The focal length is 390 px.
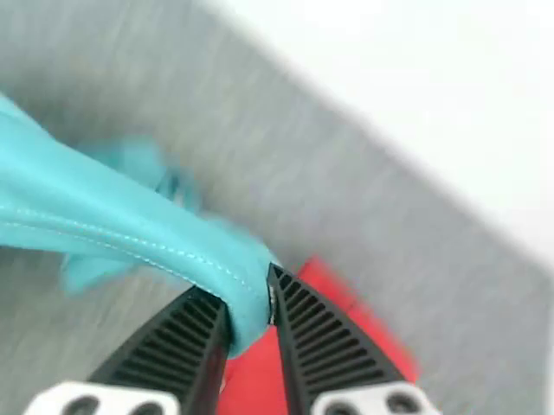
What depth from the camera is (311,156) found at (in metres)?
0.48

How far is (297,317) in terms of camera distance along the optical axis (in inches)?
4.05

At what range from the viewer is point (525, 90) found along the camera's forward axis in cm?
41.2

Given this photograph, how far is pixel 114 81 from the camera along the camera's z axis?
419 mm

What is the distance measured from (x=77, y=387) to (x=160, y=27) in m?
0.48

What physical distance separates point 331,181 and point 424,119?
0.457 ft

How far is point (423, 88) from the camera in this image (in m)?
0.46

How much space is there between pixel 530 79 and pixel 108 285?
1.495 feet

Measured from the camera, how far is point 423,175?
0.55 meters

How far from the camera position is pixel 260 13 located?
492 millimetres

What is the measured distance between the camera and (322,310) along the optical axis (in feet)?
0.35

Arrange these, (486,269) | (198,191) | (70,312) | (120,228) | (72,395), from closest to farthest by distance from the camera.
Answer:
(72,395) → (120,228) → (70,312) → (198,191) → (486,269)

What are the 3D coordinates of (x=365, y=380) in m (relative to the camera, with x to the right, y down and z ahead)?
(0.019, 0.037, 0.082)

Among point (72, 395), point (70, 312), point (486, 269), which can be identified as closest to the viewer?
point (72, 395)

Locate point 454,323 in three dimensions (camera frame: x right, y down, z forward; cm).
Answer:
(22.0, 14.5, 47.9)

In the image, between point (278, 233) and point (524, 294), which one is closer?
point (278, 233)

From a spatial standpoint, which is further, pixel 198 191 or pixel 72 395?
pixel 198 191

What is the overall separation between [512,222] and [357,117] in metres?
0.25

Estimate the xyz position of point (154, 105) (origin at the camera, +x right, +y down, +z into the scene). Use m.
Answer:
(-0.130, -0.109, 0.427)

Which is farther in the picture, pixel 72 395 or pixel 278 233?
pixel 278 233

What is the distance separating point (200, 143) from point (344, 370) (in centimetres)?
37.4

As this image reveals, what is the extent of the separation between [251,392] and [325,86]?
381mm

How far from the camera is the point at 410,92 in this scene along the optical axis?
1.552 feet
